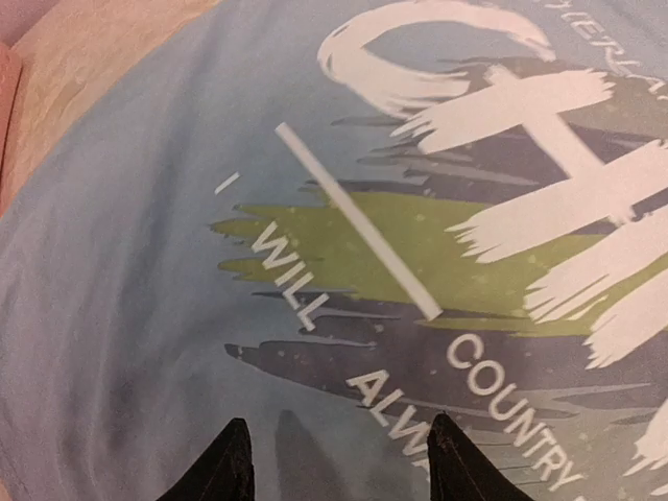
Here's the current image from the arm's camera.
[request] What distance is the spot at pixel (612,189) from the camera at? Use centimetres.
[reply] The depth is 11.4 centimetres.
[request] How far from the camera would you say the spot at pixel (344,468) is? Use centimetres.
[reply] The spot at pixel (344,468) sits about 11.0 centimetres away.
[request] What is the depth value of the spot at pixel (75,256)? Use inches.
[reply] 6.0 inches from the camera.
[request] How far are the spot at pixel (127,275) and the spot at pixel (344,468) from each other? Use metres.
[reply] Around 0.117 metres.
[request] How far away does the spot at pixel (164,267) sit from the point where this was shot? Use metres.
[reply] Looks like 0.140 metres.
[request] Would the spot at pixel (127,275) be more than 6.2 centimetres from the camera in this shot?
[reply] Yep.
